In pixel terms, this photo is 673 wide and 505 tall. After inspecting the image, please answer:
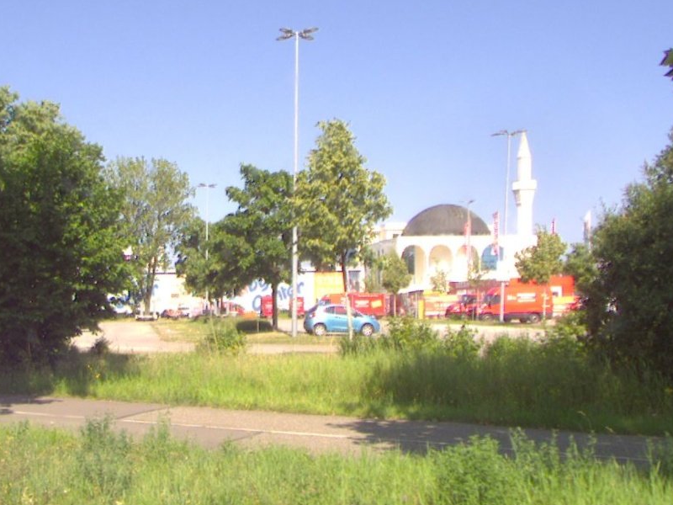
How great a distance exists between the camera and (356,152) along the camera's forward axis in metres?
23.2

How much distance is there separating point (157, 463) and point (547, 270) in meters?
45.8

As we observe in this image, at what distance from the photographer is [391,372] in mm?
13922

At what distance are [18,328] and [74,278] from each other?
62.6 inches

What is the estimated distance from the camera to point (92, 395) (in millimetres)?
14527

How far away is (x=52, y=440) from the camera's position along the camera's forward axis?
30.5 feet

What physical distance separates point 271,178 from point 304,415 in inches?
1080

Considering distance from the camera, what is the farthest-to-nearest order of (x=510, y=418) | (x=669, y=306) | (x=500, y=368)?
(x=500, y=368), (x=669, y=306), (x=510, y=418)

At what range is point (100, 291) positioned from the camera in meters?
17.5

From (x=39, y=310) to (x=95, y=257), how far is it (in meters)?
1.61

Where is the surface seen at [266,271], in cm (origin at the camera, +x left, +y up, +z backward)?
(331, -83, -3909)

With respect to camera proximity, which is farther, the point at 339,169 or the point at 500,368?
the point at 339,169

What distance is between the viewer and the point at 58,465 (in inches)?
270

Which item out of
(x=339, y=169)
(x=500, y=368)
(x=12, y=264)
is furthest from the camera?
(x=339, y=169)

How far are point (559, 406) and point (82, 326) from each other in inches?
447

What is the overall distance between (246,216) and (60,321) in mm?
21846

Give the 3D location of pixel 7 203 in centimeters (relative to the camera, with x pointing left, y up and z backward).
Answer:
(671, 103, -1616)

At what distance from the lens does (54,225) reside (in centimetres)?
1712

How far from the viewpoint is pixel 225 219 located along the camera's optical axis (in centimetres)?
4012

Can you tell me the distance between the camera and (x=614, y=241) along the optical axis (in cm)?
1393

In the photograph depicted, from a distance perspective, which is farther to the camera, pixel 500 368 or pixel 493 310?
pixel 493 310

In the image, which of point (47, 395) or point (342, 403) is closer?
point (342, 403)

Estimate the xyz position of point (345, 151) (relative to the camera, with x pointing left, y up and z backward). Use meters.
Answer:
(-0.15, 2.61, -22.96)
